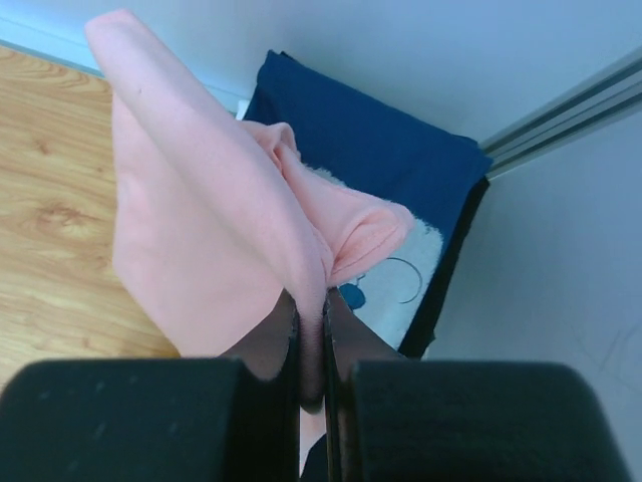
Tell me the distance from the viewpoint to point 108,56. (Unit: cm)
Around 14.5 cm.
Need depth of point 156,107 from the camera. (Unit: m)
Around 0.139 m.
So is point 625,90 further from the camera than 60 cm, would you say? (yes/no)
No.
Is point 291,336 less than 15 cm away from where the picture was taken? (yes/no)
Yes.
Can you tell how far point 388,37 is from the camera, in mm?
Around 300 mm.
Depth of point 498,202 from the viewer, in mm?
Around 416 mm.
